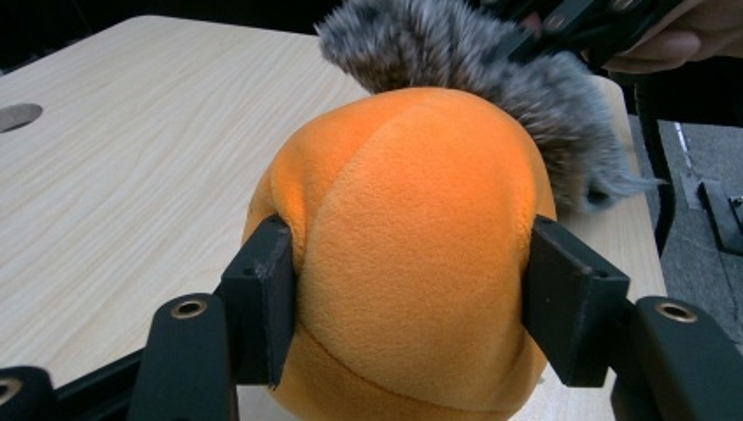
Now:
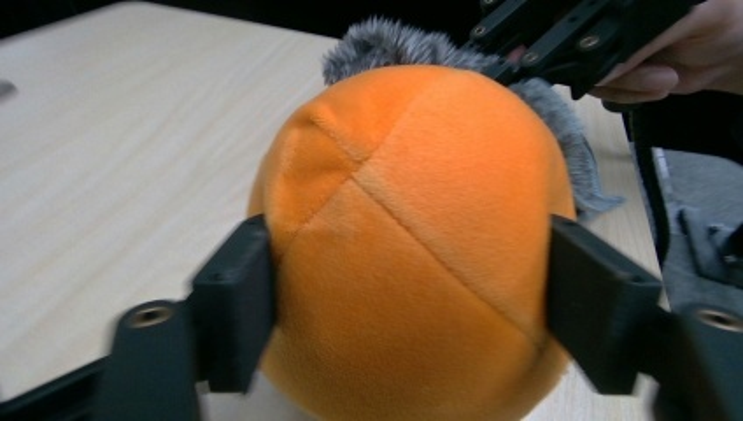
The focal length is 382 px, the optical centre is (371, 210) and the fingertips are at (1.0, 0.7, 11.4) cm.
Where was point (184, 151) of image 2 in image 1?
[200, 161]
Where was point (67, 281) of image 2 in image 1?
[105, 288]
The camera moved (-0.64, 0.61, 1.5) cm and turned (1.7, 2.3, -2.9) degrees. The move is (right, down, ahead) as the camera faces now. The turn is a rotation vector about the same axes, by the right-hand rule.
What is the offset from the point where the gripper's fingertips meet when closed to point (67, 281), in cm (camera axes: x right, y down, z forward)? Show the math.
Match in image 1: (105, 288)
Lens distortion: small
With the camera's turn undone = (105, 288) rotated by (-1.7, -2.3, 2.9) degrees = (76, 288)
Disparity in x = 76 - 67 = 9 px, too small to triangulate
Depth ≈ 19.0 cm
Right of the camera ≈ -15.3 cm
Down from the camera ≈ 3.6 cm
Offset = (right, down, depth) - fingertips = (-15.3, 3.6, 19.0) - (1.0, 0.7, 11.4) = (-16.3, 2.9, 7.6) cm
Between the fingers? no
